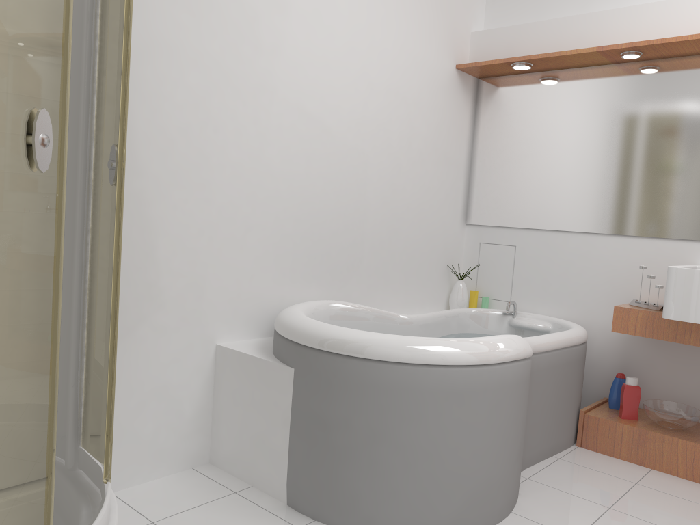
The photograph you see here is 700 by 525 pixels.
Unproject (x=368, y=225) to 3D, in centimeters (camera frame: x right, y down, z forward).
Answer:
(9, -19, 304)

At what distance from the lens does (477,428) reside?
200cm

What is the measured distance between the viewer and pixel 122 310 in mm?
2097

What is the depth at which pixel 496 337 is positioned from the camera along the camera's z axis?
82.8 inches

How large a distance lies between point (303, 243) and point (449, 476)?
120cm

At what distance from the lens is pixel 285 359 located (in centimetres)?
217

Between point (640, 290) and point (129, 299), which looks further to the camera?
point (640, 290)

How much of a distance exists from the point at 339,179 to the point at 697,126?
5.71 feet

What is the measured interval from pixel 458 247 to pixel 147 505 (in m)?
2.32

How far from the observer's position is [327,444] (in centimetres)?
201

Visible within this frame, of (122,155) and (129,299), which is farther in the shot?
(129,299)

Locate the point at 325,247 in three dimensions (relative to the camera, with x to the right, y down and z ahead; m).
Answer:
(-0.11, -0.07, 2.83)

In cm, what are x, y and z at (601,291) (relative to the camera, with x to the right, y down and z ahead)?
(134, 15, 322)

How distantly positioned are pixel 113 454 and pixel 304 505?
70 centimetres

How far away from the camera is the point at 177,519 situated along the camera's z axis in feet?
6.53

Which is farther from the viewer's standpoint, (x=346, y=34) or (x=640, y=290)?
(x=640, y=290)

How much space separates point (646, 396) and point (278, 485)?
1984mm

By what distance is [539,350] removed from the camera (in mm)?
2595

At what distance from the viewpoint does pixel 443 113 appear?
344cm

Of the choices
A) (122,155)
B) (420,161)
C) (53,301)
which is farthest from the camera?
(420,161)

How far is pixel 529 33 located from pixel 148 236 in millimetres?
2381

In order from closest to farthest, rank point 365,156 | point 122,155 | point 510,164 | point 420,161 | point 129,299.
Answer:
point 122,155 → point 129,299 → point 365,156 → point 420,161 → point 510,164

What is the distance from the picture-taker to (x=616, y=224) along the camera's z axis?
3.16m
